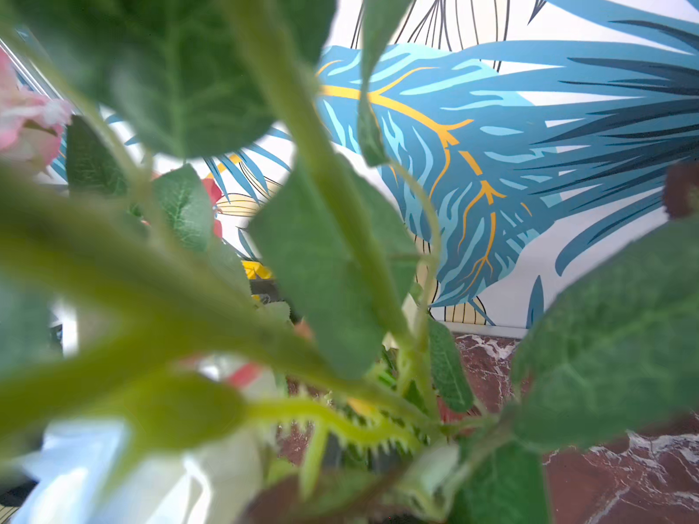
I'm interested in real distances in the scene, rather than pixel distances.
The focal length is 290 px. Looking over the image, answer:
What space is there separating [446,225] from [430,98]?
17.6 cm

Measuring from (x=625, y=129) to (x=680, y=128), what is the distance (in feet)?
0.138

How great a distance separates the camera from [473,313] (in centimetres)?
54.8

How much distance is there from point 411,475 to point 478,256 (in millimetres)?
450

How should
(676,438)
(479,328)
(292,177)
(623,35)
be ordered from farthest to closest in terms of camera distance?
(479,328), (676,438), (623,35), (292,177)

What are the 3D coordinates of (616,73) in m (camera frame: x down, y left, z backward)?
(-0.171, -0.259, -0.279)

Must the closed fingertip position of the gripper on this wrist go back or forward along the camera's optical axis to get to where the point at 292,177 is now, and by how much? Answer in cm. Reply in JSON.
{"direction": "back", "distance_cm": 4.9}

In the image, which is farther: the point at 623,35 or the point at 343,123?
the point at 343,123

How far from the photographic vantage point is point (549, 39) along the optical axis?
28.4 centimetres

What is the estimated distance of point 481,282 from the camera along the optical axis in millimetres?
500

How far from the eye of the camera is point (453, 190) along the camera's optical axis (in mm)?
423

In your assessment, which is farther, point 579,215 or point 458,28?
point 579,215

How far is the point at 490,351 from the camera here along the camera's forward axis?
0.488 m

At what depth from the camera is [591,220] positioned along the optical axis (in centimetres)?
36.8

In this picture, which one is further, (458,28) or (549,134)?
(549,134)

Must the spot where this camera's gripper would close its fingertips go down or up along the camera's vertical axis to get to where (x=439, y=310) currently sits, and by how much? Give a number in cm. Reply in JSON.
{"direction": "down", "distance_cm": 3.9}

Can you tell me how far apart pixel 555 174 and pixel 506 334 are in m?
0.266

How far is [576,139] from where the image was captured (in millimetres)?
325

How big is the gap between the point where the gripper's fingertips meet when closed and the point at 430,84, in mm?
371

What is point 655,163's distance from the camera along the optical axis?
307 millimetres

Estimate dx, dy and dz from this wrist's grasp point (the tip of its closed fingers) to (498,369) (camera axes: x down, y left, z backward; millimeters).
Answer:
(108, -234, -367)

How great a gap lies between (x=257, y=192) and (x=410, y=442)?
1.902 feet

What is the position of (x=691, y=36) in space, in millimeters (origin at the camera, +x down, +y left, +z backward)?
(-181, -295, -245)

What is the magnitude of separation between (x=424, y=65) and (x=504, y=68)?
87 mm

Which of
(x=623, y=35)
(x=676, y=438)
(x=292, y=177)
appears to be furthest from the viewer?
(x=676, y=438)

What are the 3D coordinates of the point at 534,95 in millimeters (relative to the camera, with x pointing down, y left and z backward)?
(-170, -203, -316)

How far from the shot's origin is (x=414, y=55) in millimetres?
341
